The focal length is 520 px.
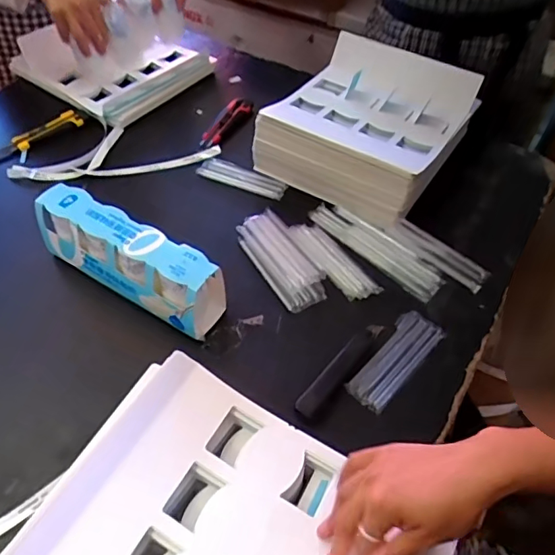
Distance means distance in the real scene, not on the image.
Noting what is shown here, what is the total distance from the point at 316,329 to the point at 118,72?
0.647 meters

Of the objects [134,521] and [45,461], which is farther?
[45,461]

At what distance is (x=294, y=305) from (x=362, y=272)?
0.366 feet

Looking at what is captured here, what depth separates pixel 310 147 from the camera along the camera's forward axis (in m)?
0.788

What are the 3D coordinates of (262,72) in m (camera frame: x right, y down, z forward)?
(-0.033, -0.438, 1.107)

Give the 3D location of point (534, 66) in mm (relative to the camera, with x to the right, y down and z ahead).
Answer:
(522, -429, 1052)

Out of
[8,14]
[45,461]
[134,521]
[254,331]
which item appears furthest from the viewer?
[8,14]

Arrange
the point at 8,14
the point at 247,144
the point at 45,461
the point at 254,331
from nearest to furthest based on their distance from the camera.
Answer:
the point at 45,461 → the point at 254,331 → the point at 247,144 → the point at 8,14

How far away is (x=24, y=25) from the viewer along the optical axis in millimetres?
1061

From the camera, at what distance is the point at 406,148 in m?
0.785

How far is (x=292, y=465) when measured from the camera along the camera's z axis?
1.604ft

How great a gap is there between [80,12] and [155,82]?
0.169 m

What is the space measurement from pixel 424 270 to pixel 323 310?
15.8 centimetres

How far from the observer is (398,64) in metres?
0.875

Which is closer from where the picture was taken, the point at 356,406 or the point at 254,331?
the point at 356,406

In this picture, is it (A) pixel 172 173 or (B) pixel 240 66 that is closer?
(A) pixel 172 173

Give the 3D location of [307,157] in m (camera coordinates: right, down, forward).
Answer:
(0.046, -0.185, 0.802)

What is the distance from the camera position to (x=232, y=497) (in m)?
0.465

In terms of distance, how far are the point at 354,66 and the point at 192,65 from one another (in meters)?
0.320

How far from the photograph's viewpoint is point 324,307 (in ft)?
2.318

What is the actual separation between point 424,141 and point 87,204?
510 millimetres

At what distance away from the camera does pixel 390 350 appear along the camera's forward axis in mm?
670

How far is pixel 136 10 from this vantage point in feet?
3.034
